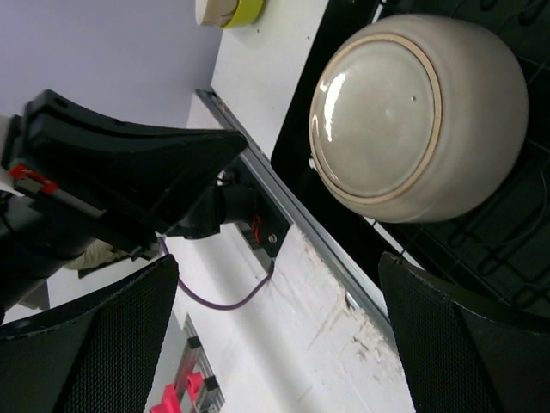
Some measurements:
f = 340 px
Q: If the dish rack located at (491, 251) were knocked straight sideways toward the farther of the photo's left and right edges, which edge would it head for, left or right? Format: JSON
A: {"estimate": "left"}
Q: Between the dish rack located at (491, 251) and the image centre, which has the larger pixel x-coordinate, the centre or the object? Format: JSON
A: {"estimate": "the object"}
